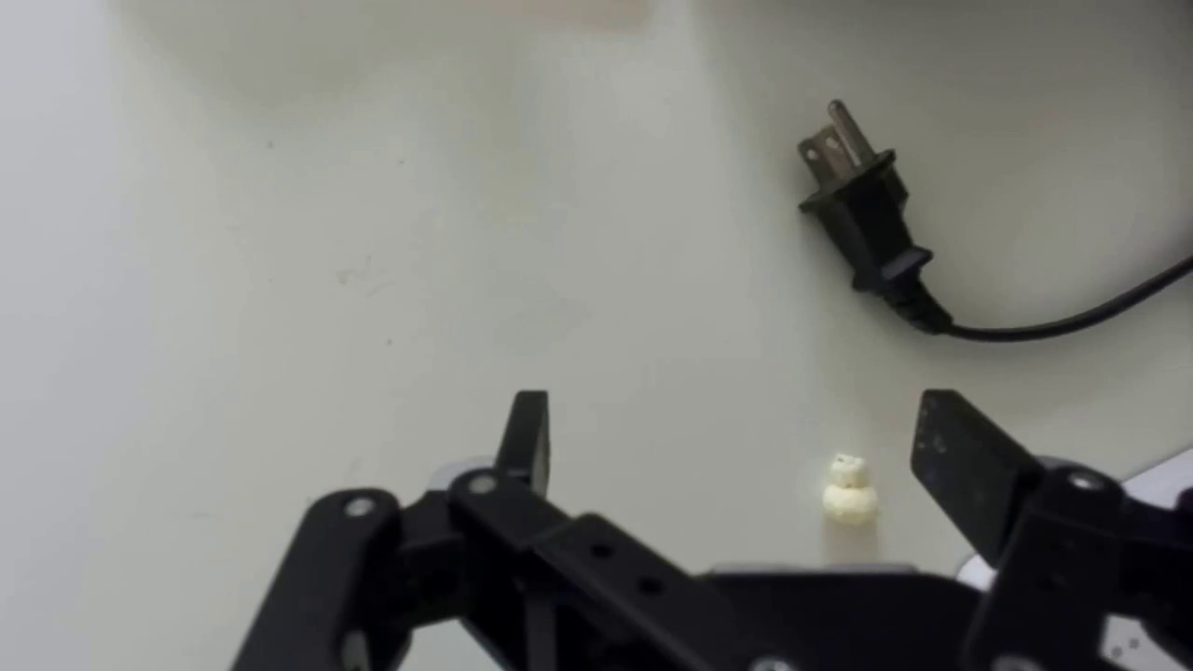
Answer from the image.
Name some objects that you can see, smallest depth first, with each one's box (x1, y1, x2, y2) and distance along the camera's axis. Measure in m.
1. black power plug: [799, 101, 1193, 342]; 0.202 m
2. white plastic object: [822, 455, 878, 525]; 0.218 m

